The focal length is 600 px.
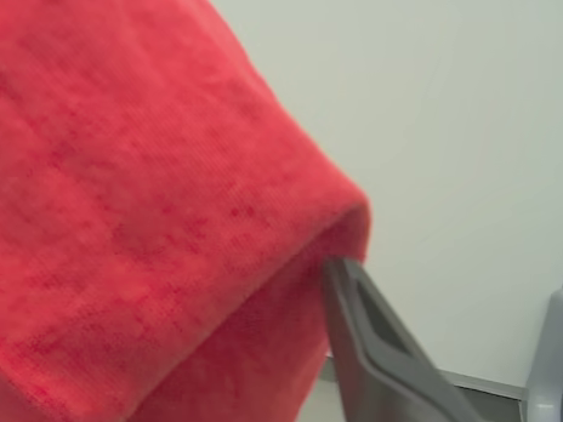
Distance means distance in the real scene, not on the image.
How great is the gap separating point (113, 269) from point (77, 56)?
1.15 inches

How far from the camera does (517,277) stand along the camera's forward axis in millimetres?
795

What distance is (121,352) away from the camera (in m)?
0.08

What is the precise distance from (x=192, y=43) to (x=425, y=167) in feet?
2.35

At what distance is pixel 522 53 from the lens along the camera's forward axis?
2.324 ft

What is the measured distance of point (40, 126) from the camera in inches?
2.95

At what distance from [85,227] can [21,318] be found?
0.049 ft

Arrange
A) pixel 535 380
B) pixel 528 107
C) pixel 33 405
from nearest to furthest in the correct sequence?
pixel 33 405 → pixel 528 107 → pixel 535 380

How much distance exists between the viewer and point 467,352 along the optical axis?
0.84 metres

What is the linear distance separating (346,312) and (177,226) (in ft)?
0.10

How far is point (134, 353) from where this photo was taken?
0.263 feet

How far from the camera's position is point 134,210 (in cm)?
8.2

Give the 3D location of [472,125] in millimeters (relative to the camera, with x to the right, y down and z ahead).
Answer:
(220, -99, 746)

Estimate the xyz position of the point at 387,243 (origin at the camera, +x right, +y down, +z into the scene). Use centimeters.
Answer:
(13.6, 4.3, 81.8)

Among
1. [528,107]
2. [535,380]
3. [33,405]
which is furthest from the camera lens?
[535,380]

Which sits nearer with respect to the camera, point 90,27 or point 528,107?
point 90,27

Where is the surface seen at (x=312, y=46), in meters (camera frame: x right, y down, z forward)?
(0.036, -0.202, 0.755)

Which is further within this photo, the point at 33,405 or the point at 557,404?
the point at 557,404

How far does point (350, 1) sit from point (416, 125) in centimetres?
16.8

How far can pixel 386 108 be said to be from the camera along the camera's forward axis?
762 mm

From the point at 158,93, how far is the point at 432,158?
0.72m

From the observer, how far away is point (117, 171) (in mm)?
80
